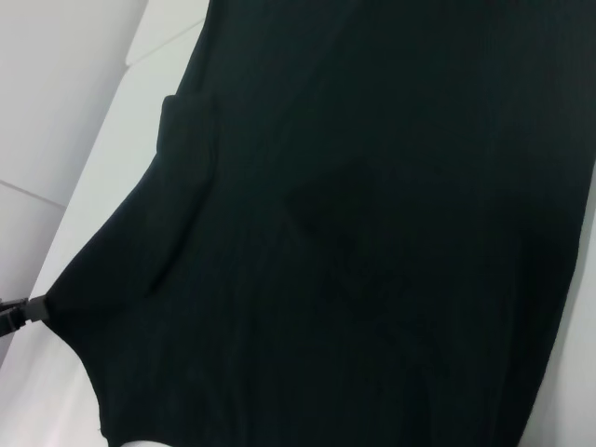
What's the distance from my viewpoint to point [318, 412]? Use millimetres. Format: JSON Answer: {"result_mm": 277}
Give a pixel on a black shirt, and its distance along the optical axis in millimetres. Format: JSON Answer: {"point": [372, 234], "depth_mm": 295}
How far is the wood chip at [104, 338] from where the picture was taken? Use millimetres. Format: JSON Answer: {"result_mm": null}
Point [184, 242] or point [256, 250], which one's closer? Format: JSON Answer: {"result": "point [256, 250]"}
